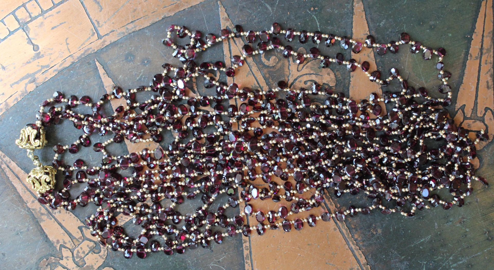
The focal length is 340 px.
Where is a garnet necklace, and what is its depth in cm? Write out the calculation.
Pixel: (254, 147)
Edge pixels: (36, 164), (485, 133)
Size in pixels = √((485 − 36)² + (164 − 133)²) = 450 px
Real size ≈ 22.3 cm
Depth = focal length × real size / size in pixels = 340 × 22.3 / 450 = 16.8 cm
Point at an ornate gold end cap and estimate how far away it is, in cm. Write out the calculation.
Pixel: (31, 137)
Edge pixels: (15, 142), (44, 134)
Size in pixels = √((44 − 15)² + (142 − 134)²) = 30 px
Real size ≈ 1.5 cm
Depth = focal length × real size / size in pixels = 340 × 1.5 / 30 = 17.0 cm
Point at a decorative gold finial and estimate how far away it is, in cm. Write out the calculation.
Pixel: (40, 175)
Edge pixels: (30, 149), (47, 190)
Size in pixels = √((47 − 30)² + (190 − 149)²) = 44 px
Real size ≈ 2.2 cm
Depth = focal length × real size / size in pixels = 340 × 2.2 / 44 = 17.0 cm
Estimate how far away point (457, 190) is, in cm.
16.9
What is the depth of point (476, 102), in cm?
17.0
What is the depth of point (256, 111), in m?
0.171
